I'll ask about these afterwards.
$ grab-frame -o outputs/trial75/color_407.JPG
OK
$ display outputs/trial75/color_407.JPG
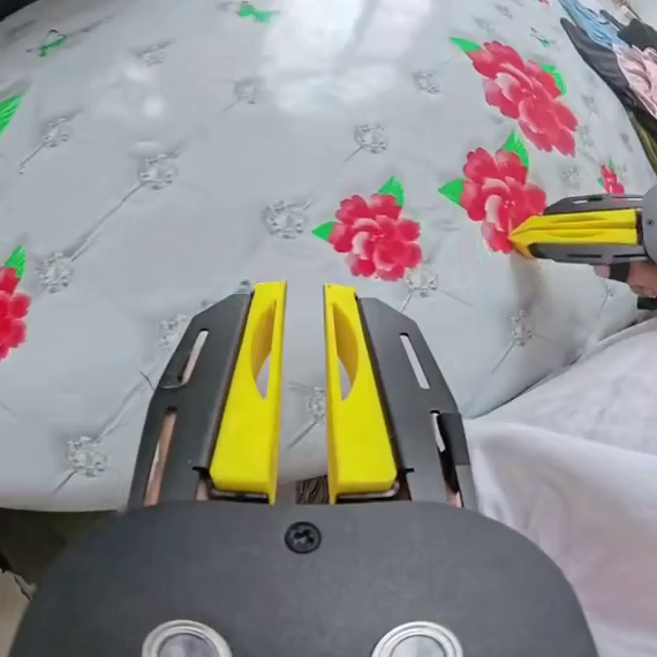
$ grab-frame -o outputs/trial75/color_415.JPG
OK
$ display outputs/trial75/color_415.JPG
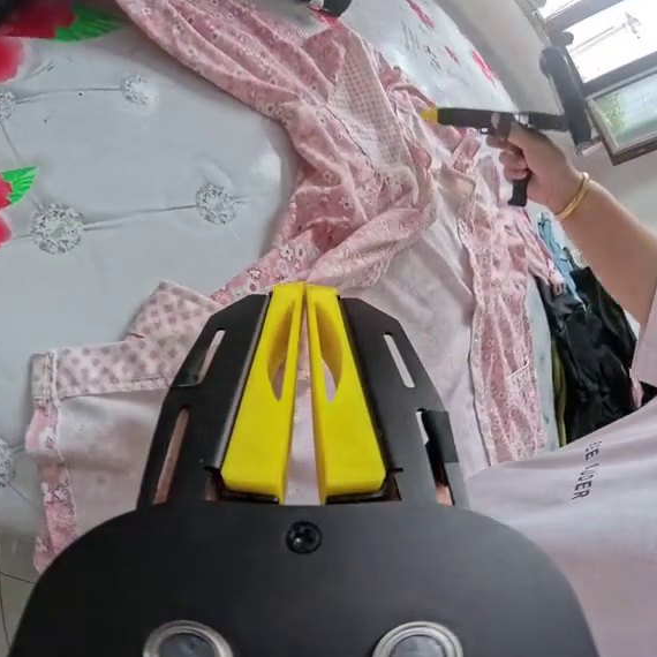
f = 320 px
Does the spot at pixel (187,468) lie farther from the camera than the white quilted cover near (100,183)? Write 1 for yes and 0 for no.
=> 0
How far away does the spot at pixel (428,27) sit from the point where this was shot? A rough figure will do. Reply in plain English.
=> Roughly 842mm from the viewpoint.
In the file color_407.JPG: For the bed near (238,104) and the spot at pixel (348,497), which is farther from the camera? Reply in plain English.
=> That's the bed near (238,104).
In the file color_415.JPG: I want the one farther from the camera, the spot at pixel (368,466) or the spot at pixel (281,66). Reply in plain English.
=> I think the spot at pixel (281,66).
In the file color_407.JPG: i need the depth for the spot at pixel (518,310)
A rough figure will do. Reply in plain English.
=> It's roughly 327mm from the lens.
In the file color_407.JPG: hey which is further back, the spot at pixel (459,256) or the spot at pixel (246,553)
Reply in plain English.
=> The spot at pixel (459,256) is more distant.
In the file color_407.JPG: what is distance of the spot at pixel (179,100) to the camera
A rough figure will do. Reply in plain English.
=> That's 263mm.
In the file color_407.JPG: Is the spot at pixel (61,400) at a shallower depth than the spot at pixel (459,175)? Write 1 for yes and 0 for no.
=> 1
